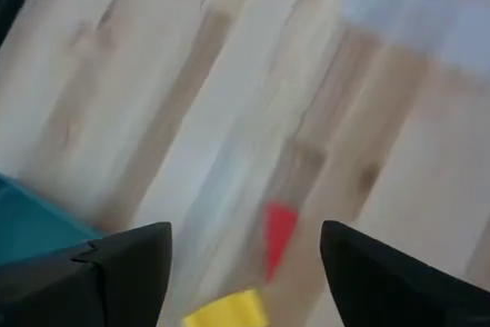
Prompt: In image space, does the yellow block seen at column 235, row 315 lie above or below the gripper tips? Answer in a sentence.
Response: In the photo, the yellow block seen at column 235, row 315 is below the gripper tips.

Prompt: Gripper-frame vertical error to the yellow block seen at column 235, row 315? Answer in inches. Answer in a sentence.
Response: The TCP, moving up or down in gripper coordinates to center on the yellow block seen at column 235, row 315, needs to go 5.6 in down.

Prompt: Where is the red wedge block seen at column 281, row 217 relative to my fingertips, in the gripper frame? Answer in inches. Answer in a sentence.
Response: Move the gripper 1.9 in right, 3.2 in down and 7.0 in forward.

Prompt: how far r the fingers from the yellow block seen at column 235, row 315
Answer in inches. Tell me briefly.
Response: About 7.6 in.

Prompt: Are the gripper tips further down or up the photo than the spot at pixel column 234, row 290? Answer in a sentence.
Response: The gripper tips are further up in the photo.

